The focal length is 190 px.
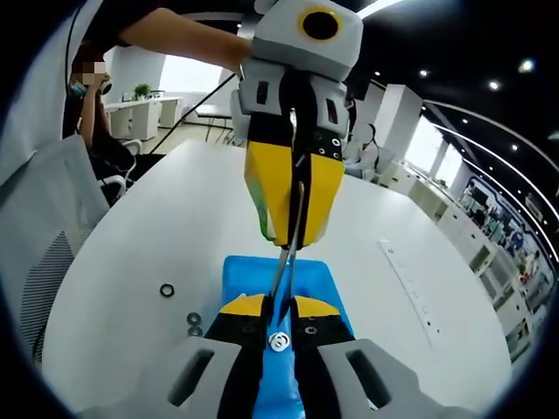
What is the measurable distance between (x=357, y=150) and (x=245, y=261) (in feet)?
7.868

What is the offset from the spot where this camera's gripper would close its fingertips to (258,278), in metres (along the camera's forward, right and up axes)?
(0.083, -0.031, -0.015)

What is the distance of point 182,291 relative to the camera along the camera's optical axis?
18.3 cm

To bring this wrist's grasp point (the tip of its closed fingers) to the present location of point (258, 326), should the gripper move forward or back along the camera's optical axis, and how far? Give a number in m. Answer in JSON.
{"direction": "back", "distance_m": 0.053}

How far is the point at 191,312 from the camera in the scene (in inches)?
6.57

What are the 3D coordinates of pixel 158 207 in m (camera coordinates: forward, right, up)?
(0.284, -0.223, 0.012)

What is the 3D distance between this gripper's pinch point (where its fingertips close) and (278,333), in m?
0.081

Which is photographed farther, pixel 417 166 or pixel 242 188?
pixel 417 166

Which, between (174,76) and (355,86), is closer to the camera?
(355,86)

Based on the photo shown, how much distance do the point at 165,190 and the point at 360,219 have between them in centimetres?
47.4

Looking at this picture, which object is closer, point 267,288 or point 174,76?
point 267,288

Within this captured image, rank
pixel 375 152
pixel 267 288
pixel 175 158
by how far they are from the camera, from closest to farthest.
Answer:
1. pixel 267 288
2. pixel 175 158
3. pixel 375 152

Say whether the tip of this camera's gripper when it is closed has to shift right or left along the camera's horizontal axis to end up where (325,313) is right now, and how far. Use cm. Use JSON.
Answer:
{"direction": "right", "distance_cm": 1.9}

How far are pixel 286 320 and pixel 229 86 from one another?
4.418 m

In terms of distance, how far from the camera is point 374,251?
360mm

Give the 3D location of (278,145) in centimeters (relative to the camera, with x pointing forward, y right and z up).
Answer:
(8.6, -0.1, 3.4)

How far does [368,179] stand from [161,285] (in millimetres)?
2316

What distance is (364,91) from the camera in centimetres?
131.2

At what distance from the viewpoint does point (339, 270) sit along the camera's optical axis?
28.9cm

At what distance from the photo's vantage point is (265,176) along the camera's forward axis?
82mm

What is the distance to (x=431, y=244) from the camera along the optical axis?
48.2 centimetres

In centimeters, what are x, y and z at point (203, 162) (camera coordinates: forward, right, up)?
(48.3, -22.3, 14.7)

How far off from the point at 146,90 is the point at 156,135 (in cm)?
100.7

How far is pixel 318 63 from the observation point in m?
0.100

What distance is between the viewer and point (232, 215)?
331 millimetres

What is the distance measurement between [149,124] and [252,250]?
137.04 inches

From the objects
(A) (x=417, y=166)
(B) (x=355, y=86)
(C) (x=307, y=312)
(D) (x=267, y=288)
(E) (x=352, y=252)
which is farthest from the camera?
(A) (x=417, y=166)
